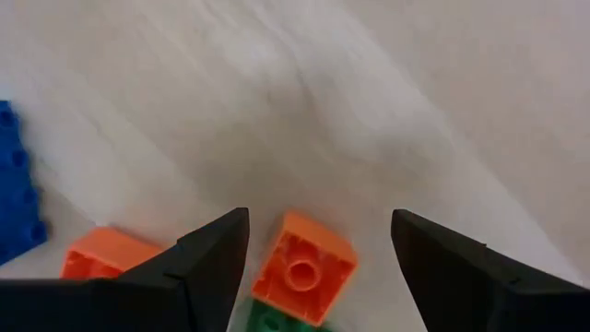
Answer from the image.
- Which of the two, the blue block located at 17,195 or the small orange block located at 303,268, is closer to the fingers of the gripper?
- The small orange block
